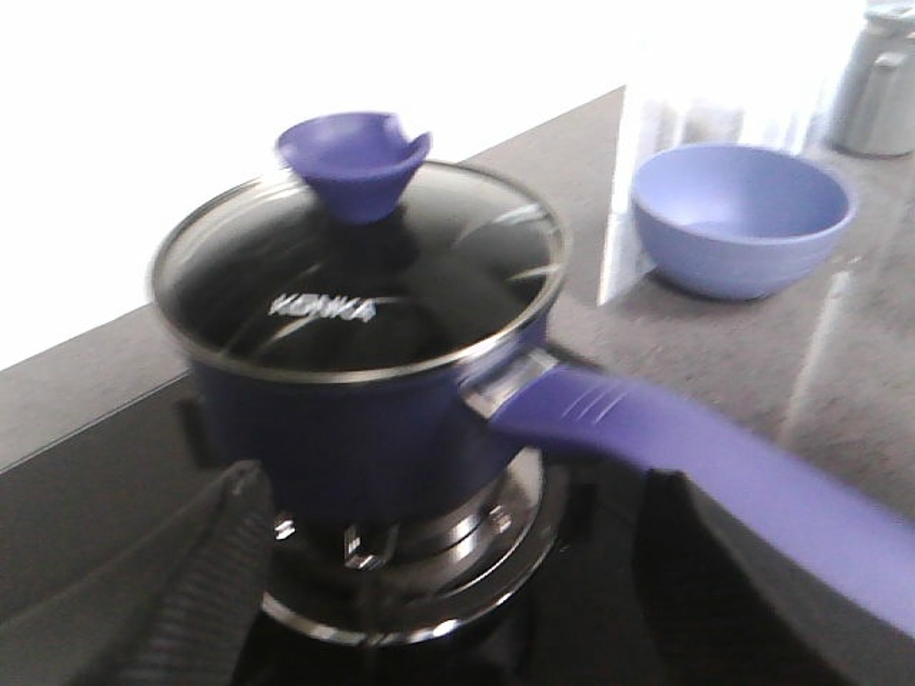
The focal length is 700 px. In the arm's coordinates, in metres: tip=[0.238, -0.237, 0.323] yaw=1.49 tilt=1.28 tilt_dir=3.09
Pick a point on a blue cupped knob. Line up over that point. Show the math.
Blue cupped knob: pixel (373, 146)
Where the gripper would land: below the image
Offset right in the image ≈ -0.034 m
Offset up in the image ≈ 0.195 m
Image right, in the arm's axes = (cos(yaw), sin(yaw)) = (cos(1.49), sin(1.49)) = (0.081, 0.997)
Image up, in the arm's axes = (-sin(yaw), cos(yaw)) = (-0.997, 0.081)
Move = offset right × image right + offset up × image up = -0.034 × (0.081, 0.997) + 0.195 × (-0.997, 0.081) = (-0.197, -0.018) m
Target = tip + move = (0.238, -0.237) + (-0.197, -0.018) = (0.041, -0.255) m
Distance to move = √((-0.197)² + (-0.018)²) = 0.198 m
Already lined up (within 0.02 m)? 0.198 ≥ 0.02, so no
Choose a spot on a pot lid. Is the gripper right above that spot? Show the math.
Pot lid: pixel (280, 286)
Where the gripper would land: below the image
Offset right in the image ≈ -0.068 m
Offset up in the image ≈ 0.145 m
Image right, in the arm's axes = (cos(yaw), sin(yaw)) = (cos(1.49), sin(1.49)) = (0.081, 0.997)
Image up, in the arm's axes = (-sin(yaw), cos(yaw)) = (-0.997, 0.081)
Move = offset right × image right + offset up × image up = -0.068 × (0.081, 0.997) + 0.145 × (-0.997, 0.081) = (-0.150, -0.056) m
Target = tip + move = (0.238, -0.237) + (-0.150, -0.056) = (0.088, -0.293) m
Distance to move = √((-0.150)² + (-0.056)²) = 0.160 m
Lined up (within 0.02 m)? 0.160 ≥ 0.02, so no
